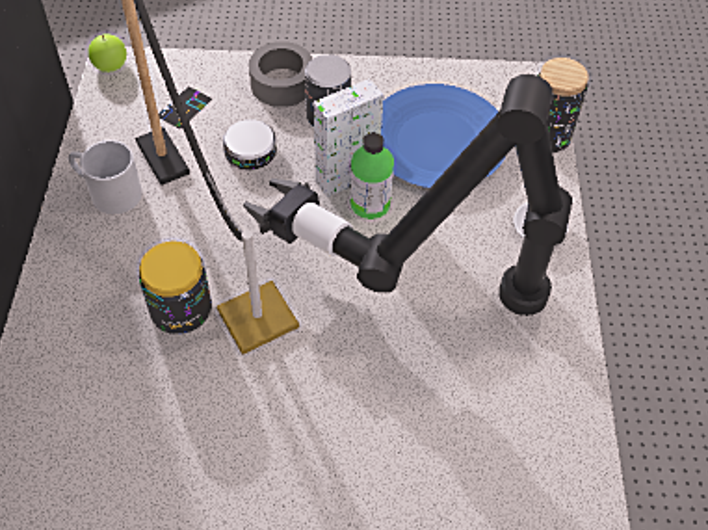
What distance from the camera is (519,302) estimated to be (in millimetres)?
1286

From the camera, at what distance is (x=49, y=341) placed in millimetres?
1274

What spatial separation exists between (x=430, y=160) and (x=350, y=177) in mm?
141

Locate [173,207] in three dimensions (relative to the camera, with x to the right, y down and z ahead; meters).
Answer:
(-0.280, -0.090, 1.409)

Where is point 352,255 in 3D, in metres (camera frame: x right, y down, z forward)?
(-0.002, -0.013, 1.213)

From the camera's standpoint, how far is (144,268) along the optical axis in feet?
3.974

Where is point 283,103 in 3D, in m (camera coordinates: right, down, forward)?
(-0.119, -0.273, 1.526)

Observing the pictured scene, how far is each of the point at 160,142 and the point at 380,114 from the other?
354 mm

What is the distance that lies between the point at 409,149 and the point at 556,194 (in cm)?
40.4

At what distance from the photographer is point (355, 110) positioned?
1299 millimetres

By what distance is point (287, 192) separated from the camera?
1.314 m

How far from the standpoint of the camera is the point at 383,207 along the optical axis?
4.560 ft

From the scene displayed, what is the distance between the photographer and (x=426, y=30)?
2.696 m

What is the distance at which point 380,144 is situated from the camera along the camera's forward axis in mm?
1295

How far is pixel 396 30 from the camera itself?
8.836 ft
